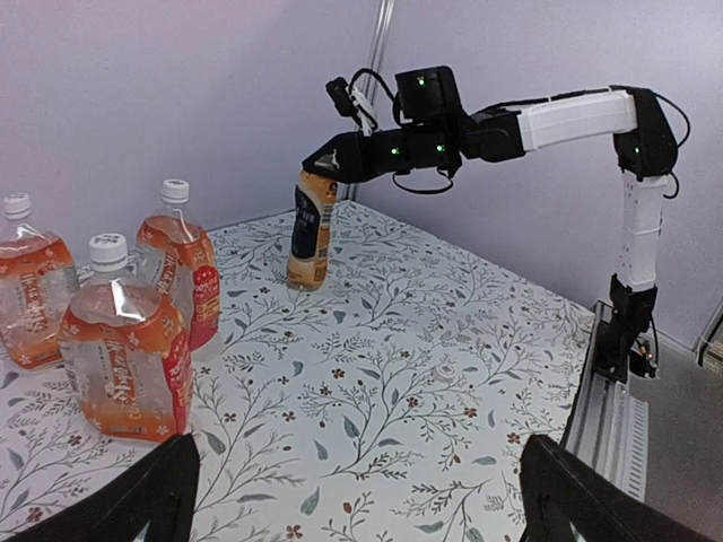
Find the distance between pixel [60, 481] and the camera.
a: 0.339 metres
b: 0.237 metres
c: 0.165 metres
b
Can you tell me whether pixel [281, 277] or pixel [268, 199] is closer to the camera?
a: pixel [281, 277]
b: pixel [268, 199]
a
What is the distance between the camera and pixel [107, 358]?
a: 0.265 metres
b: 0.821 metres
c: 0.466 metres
a
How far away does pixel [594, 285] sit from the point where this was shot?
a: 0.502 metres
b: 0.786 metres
b
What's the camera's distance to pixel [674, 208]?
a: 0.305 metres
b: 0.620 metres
b
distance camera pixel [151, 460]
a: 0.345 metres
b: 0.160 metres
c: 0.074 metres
c
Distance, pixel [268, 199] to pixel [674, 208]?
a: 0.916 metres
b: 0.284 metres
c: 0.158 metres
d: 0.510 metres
a
